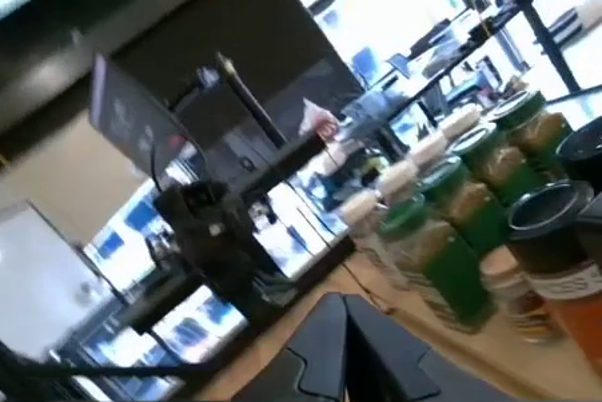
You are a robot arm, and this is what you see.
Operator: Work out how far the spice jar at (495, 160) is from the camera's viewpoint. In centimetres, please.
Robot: 33.2 cm
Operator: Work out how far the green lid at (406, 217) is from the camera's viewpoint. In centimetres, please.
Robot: 31.3 cm
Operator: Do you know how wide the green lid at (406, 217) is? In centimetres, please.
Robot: 3.5 cm
